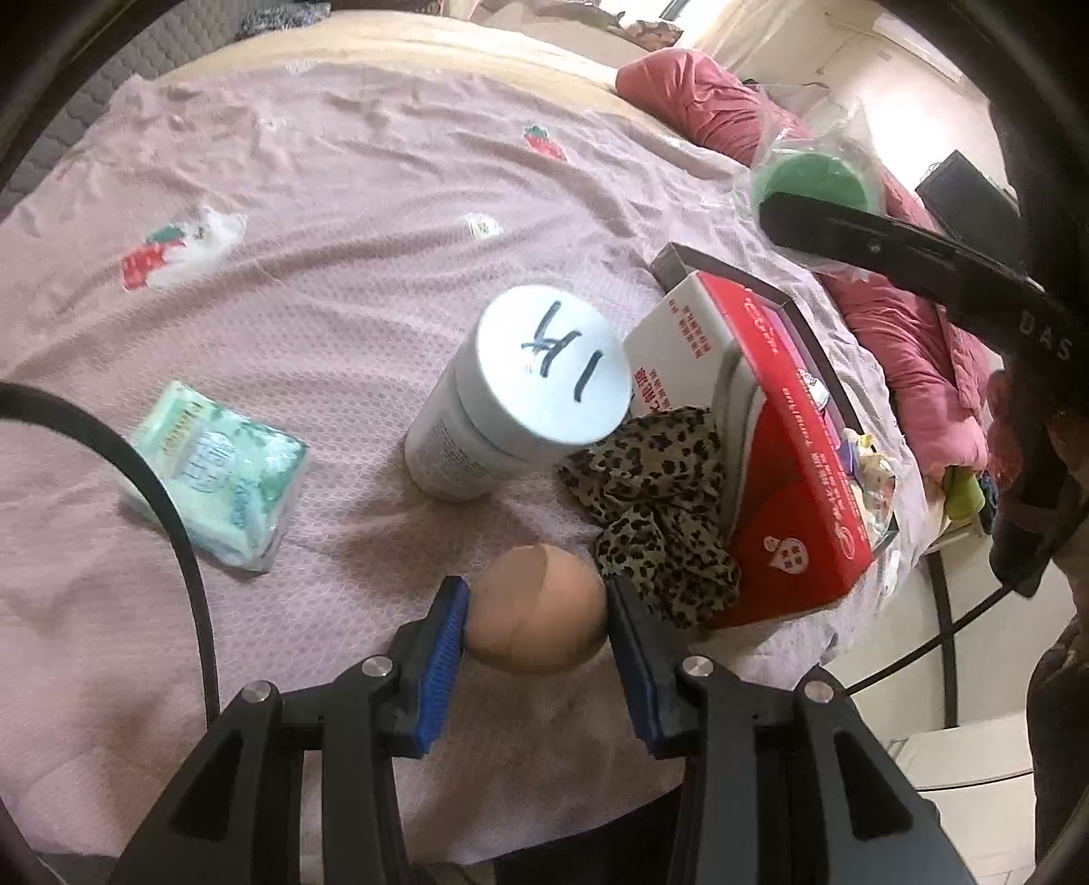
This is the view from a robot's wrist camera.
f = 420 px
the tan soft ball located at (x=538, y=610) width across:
3.6 centimetres
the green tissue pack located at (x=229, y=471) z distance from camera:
12.0 centimetres
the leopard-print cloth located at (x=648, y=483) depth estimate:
18.6 centimetres
